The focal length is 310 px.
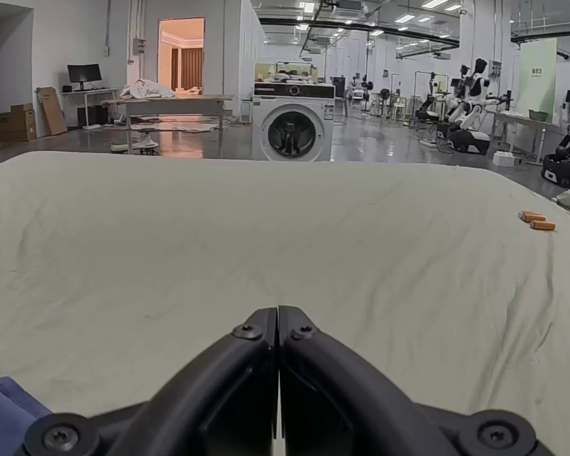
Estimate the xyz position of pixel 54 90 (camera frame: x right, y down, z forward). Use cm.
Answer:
(-423.9, -231.2, 420.8)

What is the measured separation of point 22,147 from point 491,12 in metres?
9.543

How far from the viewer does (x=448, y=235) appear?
0.572 metres

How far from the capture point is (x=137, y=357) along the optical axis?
299 millimetres

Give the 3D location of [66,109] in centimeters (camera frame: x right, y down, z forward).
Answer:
(-426.9, -210.2, 469.4)

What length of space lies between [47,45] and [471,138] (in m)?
7.449

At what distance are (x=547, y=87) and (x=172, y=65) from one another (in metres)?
8.020

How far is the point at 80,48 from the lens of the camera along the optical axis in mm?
4634

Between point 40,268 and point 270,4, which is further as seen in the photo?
point 270,4

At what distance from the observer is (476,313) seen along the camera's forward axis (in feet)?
1.212

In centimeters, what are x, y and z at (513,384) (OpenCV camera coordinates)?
(24.9, 18.6, 25.9)

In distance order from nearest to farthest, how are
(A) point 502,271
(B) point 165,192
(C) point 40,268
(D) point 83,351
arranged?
(D) point 83,351 → (C) point 40,268 → (A) point 502,271 → (B) point 165,192

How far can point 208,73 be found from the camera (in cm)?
618.4

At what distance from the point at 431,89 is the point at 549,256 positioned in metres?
7.994

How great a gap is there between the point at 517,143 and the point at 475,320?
6.321 m

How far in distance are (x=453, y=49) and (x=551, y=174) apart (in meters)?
5.861

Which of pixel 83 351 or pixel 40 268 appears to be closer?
pixel 83 351

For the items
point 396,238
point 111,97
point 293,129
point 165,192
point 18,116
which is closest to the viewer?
point 396,238

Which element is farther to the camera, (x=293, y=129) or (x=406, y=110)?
(x=406, y=110)

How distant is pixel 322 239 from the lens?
1.824 ft

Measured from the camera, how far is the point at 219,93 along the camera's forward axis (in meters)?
6.384

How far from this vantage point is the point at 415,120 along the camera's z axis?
727.0 centimetres

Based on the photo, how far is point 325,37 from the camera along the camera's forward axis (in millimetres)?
6966
